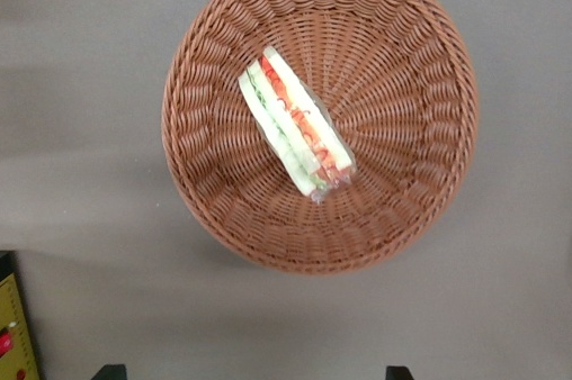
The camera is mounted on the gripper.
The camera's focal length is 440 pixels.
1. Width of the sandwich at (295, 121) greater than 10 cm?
No
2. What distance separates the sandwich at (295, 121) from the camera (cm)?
About 36.3 cm
